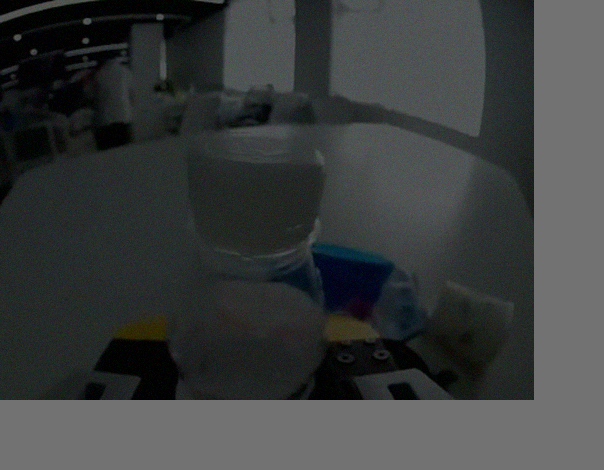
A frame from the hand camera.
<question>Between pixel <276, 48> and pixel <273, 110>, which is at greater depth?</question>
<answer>pixel <276, 48></answer>
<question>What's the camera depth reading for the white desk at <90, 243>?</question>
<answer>28 centimetres</answer>
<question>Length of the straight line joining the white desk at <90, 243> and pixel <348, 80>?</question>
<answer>286 centimetres</answer>
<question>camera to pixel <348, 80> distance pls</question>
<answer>250 centimetres</answer>
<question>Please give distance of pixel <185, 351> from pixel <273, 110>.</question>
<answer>232 centimetres</answer>
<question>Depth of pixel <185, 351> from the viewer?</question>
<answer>7 centimetres</answer>
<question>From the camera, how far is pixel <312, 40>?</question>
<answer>263 centimetres</answer>
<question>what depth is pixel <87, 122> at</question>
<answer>193 centimetres</answer>
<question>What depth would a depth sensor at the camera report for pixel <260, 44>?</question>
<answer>335 centimetres</answer>
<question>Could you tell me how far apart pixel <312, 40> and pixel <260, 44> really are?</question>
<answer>106 centimetres</answer>
